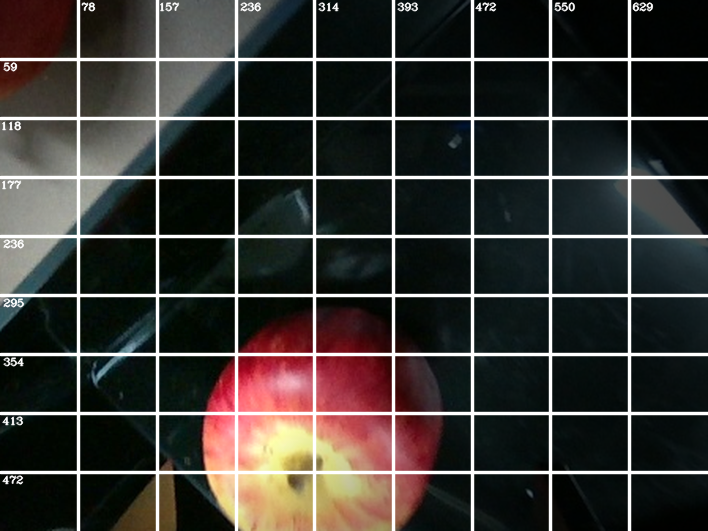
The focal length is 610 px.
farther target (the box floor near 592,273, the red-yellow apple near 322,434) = box floor
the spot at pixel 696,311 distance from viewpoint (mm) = 200
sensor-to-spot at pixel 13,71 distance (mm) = 183
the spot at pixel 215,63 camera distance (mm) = 210
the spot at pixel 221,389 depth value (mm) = 172
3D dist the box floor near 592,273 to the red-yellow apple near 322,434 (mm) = 107
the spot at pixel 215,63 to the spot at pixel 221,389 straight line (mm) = 110
